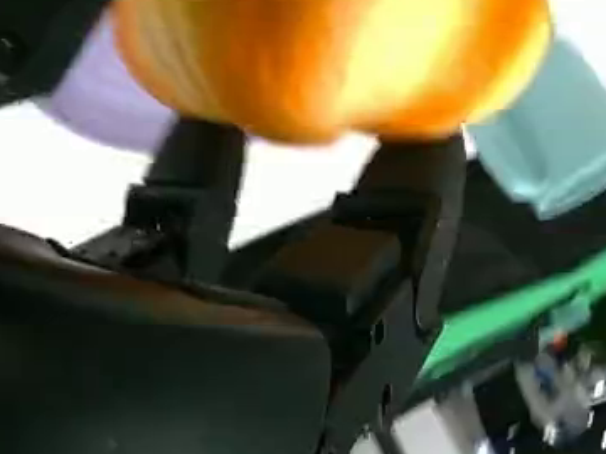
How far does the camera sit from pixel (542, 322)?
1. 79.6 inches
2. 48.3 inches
2. 48.3 inches
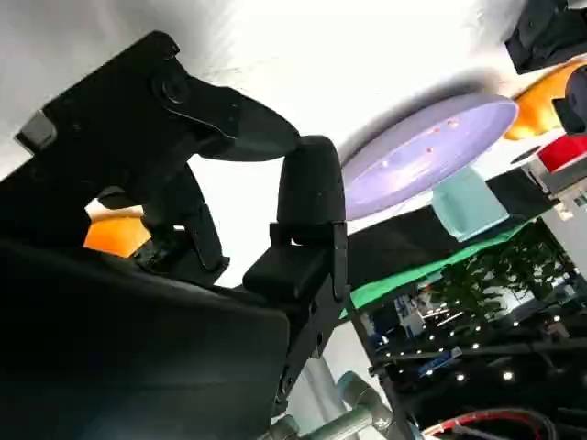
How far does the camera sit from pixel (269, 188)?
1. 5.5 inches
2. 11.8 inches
2. 11.8 inches
